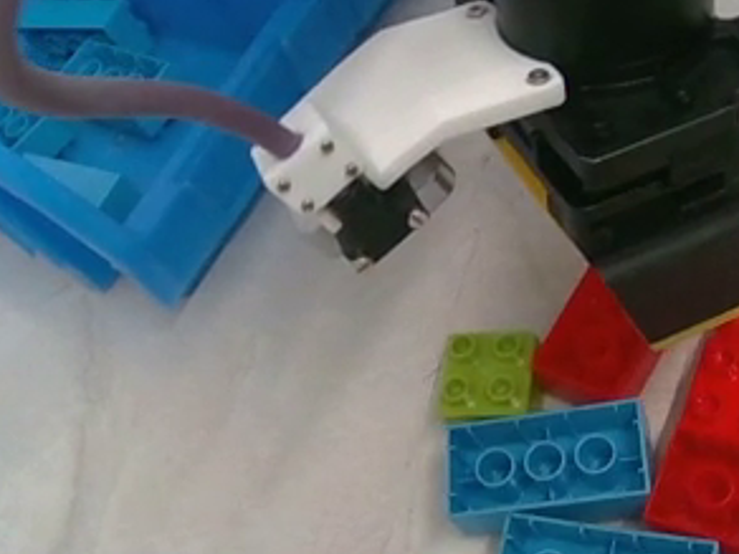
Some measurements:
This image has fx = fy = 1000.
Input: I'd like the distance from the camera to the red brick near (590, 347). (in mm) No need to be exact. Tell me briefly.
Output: The red brick near (590, 347) sits about 319 mm away.
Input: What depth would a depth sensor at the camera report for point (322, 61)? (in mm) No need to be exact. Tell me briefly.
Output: Its depth is about 430 mm.
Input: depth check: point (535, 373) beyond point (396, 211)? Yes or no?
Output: Yes.
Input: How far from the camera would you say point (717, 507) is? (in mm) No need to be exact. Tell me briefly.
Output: 273 mm or so.
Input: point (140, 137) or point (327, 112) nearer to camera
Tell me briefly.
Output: Point (327, 112).
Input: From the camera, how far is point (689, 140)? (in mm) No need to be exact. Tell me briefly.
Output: Estimated at 230 mm.
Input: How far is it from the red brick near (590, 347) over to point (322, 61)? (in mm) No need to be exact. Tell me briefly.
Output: About 184 mm, straight-line.
